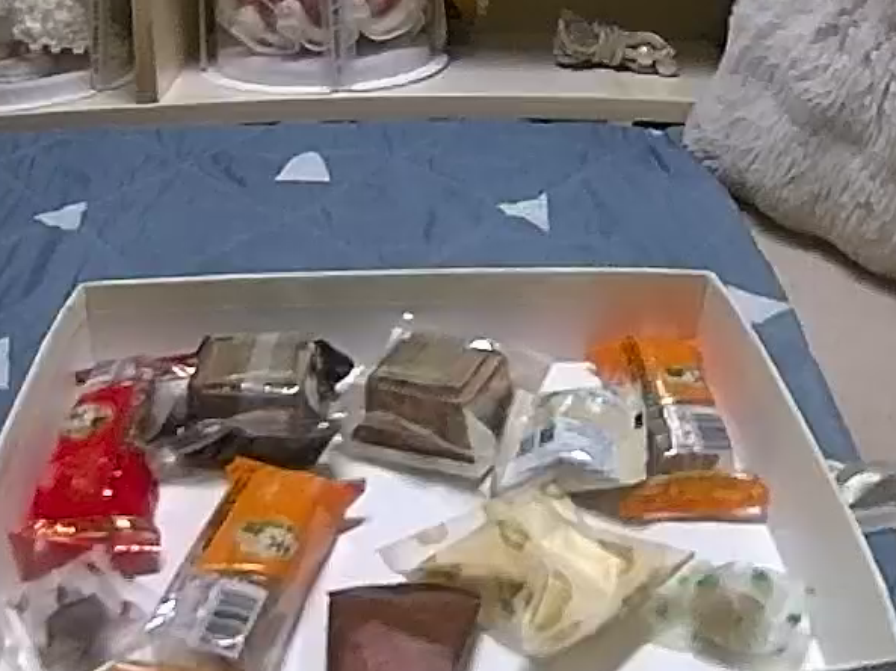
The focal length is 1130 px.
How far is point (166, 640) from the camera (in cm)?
36.4
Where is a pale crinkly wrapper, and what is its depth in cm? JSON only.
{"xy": [544, 575], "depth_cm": 38.7}
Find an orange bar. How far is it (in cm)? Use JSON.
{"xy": [253, 568], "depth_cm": 39.0}
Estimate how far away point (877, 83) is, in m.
0.626
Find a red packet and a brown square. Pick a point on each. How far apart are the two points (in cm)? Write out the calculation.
Red packet: pixel (94, 479), depth ≈ 42.9 cm
Brown square: pixel (402, 640), depth ≈ 38.2 cm
Gap across the image ≈ 14.0 cm
Depth gap = 42.9 − 38.2 = 4.7 cm
Distance = √(gap across the image² + depth gap²) = √(14.0² + 4.7²) = 14.8 cm
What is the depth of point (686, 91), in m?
0.851
